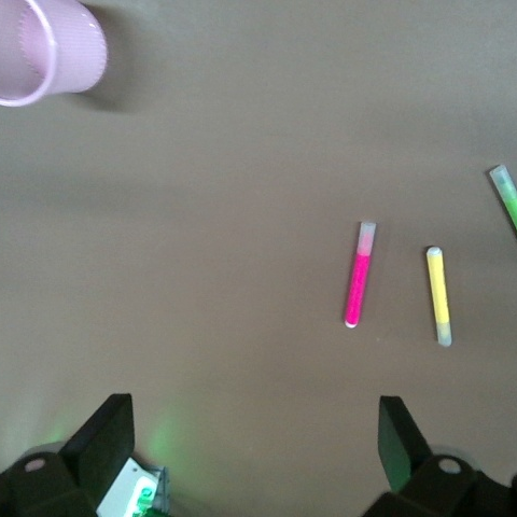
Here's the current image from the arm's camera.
[request] If the next step is grabbing the pink cup located at (16, 51), which way, right or left in the camera image, should the gripper head?
[reply] Left
[request] If this photo were mirrored by mistake, on which side of the pink marker located at (359, 277) would the pink cup located at (16, 51) appear, right or left?
[reply] Right
